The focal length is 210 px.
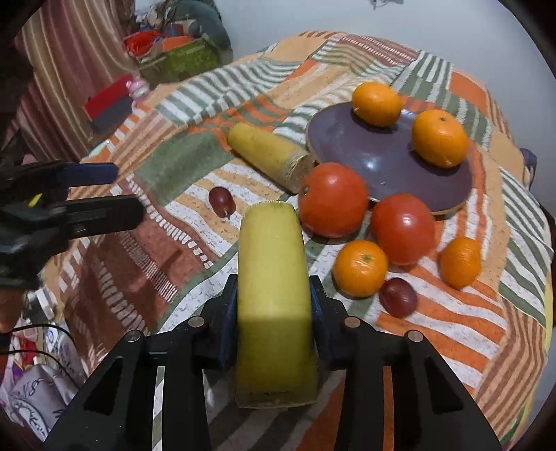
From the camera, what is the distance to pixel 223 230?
0.523ft

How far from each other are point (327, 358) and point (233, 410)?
2.60 inches

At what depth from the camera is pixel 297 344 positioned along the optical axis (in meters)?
0.077

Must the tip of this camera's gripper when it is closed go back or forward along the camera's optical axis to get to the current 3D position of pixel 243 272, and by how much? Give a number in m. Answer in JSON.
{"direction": "back", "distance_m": 0.027}

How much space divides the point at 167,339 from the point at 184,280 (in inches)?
2.61

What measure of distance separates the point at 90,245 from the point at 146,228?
0.242ft

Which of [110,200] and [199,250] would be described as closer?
[110,200]

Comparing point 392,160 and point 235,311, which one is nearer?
point 235,311

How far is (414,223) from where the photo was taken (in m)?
0.106

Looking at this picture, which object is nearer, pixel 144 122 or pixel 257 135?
pixel 257 135

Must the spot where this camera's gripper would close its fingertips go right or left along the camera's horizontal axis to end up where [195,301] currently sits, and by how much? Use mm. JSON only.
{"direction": "left", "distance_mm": 47}

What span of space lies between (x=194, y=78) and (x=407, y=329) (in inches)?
17.17

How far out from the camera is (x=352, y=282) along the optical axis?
0.363ft

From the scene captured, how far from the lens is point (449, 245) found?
118 millimetres

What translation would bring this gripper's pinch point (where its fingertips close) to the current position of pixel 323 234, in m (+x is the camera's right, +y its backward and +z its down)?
(0.032, -0.008, -0.034)

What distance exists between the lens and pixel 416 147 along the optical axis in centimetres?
17.9

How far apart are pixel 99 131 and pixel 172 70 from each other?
66.8cm

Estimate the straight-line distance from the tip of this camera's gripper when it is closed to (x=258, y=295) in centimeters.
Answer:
4.0

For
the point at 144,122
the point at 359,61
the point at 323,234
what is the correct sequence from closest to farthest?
the point at 323,234
the point at 144,122
the point at 359,61

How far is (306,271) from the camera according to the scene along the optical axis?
0.345 feet

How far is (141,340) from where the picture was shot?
61 millimetres

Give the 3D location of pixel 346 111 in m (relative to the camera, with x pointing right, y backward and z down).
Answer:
(0.095, -0.232, -0.152)

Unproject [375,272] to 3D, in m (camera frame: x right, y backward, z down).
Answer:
(0.057, -0.107, 0.023)

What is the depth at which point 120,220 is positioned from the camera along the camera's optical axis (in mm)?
86

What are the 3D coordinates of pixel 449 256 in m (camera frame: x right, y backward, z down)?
(0.127, -0.115, 0.019)

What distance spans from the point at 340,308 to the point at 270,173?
12.2 centimetres

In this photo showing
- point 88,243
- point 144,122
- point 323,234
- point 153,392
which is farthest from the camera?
point 144,122
